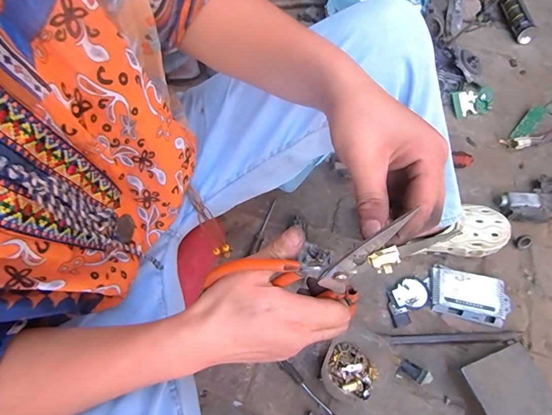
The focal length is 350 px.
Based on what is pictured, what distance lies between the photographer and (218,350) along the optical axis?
27.0cm

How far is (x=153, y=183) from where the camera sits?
34.2 centimetres

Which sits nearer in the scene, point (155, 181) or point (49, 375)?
point (49, 375)

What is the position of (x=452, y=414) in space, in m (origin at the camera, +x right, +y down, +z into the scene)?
(0.305, 0.357, 0.597)

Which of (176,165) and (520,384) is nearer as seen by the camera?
(176,165)

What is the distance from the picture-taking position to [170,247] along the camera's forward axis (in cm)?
45.5

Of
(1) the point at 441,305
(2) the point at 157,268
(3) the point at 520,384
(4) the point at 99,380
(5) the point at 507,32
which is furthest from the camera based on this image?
(5) the point at 507,32

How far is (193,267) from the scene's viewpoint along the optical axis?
60.2cm

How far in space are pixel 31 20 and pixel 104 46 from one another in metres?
0.045

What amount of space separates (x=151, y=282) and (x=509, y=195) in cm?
75.1

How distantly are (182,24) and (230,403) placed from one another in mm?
607

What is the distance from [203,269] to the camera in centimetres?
64.7

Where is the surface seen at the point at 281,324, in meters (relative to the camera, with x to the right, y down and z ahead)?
(0.004, 0.089, 0.263)

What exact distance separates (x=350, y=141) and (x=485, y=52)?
105.7 cm

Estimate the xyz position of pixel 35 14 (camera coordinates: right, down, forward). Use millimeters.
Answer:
(-140, -112, 201)

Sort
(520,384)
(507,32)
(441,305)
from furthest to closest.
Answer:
1. (507,32)
2. (441,305)
3. (520,384)

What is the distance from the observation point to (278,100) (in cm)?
39.4

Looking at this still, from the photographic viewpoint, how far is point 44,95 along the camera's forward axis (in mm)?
219

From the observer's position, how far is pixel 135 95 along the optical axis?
0.272 m

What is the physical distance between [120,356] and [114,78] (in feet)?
0.689

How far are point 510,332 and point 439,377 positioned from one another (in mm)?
163

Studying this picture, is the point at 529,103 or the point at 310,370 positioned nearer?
the point at 310,370

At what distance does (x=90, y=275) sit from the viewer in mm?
293
